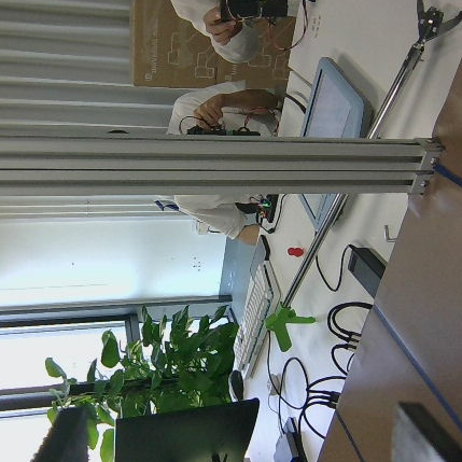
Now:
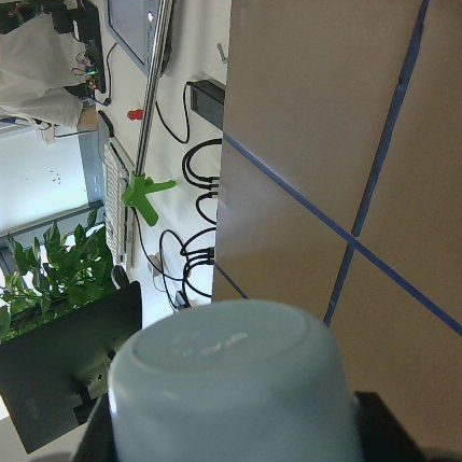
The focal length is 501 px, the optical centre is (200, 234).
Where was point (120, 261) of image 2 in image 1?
[241, 368]
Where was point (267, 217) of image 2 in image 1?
[397, 389]
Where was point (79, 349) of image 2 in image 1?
[190, 443]
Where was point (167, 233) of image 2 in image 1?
[294, 360]
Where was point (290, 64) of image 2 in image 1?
[446, 275]
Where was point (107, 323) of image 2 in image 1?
[221, 428]
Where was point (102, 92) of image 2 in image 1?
[269, 221]
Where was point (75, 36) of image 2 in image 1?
hidden
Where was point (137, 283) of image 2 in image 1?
[257, 401]
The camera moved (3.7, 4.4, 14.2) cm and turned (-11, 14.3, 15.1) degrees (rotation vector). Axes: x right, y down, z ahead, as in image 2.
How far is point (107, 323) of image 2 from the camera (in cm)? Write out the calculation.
In image 1: (221, 428)
Lens distortion: small
Without the rotation = (221, 428) rotated by (11, -14.3, -15.1) degrees = (134, 330)
Parallax in x = 134 - 107 = 27 px
Pixels from centre = 134 - 200 = -66 px
Depth = (focal length * move right - pixels from centre * move ahead) / parallax = (501 * 3.7 - (-66) * 14.2) / 27 = (1853.7 - (-937.2)) / 27 = 2790.9 / 27 = 103.4 cm
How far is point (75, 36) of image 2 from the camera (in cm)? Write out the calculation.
In image 1: hidden, so can't triangulate
Depth by eye ~ 112.4 cm
